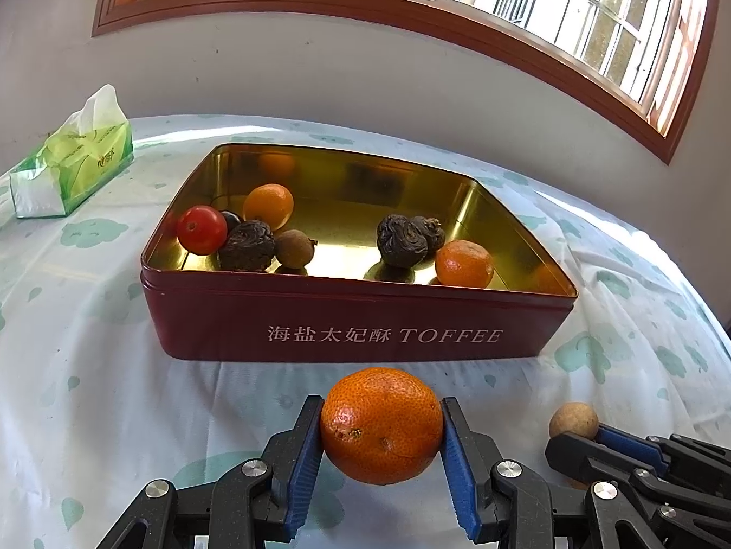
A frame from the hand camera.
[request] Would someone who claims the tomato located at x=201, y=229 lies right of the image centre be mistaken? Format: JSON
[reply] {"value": "yes"}
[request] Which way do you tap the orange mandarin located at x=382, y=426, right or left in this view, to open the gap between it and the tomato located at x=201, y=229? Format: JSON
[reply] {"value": "right"}
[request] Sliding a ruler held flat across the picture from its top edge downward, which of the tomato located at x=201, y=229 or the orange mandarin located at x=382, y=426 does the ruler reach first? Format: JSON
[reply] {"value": "the tomato"}
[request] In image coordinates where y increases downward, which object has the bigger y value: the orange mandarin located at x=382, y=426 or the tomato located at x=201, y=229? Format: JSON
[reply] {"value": "the orange mandarin"}
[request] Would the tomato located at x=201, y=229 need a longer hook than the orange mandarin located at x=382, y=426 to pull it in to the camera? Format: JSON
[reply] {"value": "yes"}
